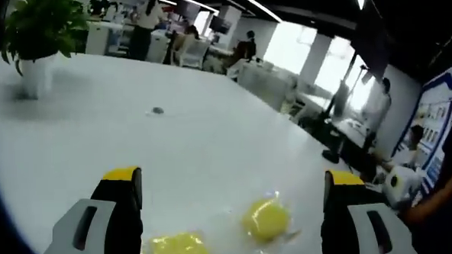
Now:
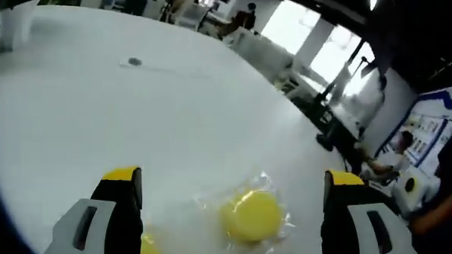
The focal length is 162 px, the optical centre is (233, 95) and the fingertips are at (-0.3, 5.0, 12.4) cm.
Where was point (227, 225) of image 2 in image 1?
[249, 227]
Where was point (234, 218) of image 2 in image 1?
[254, 221]
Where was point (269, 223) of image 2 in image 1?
[280, 223]
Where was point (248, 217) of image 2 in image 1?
[265, 219]
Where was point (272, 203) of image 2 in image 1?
[281, 209]
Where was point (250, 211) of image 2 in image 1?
[266, 215]
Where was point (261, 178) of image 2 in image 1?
[274, 193]
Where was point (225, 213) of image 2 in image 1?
[247, 218]
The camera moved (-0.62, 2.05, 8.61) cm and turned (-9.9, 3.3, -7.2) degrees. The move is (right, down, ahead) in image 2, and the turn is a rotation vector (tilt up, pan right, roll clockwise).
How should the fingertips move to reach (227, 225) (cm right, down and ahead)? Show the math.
Match in image 1: (249, 227)
Lens distortion: too large to triangulate
Depth ≈ 14.7 cm
Right of the camera ≈ -0.7 cm
Down from the camera ≈ 15.5 cm
From the fingertips = (right, down, depth) - fingertips = (-0.7, 15.5, 14.7) - (-0.3, 5.0, 12.4) = (-0.4, 10.5, 2.3) cm
Between the fingers? no
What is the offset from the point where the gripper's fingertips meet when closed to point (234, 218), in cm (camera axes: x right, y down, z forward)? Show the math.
Match in image 1: (254, 221)
Lens distortion: too large to triangulate
Depth ≈ 14.9 cm
Right of the camera ≈ 0.0 cm
Down from the camera ≈ 14.3 cm
From the fingertips = (right, down, depth) - fingertips = (0.0, 14.3, 14.9) - (-0.3, 5.0, 12.4) = (0.3, 9.3, 2.5) cm
Between the fingers? no
